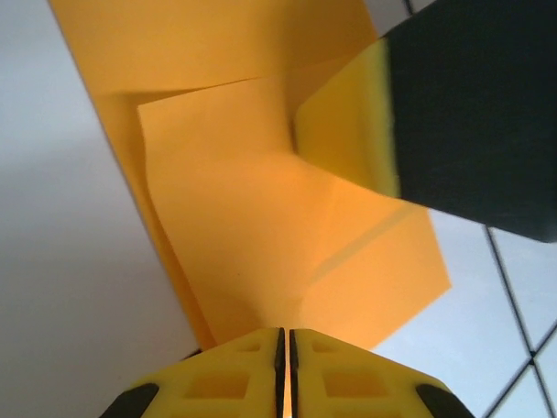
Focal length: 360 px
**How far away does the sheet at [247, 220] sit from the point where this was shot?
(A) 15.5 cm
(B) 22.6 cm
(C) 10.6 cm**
C

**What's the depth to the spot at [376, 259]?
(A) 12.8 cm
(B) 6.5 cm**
A

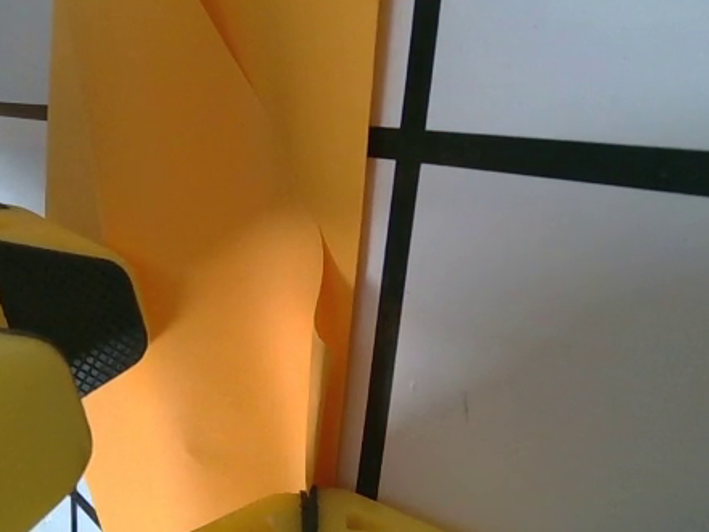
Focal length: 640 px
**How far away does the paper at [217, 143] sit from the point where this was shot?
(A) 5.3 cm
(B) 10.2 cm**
B

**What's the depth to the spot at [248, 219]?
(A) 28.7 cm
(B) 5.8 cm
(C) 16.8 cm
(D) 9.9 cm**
D

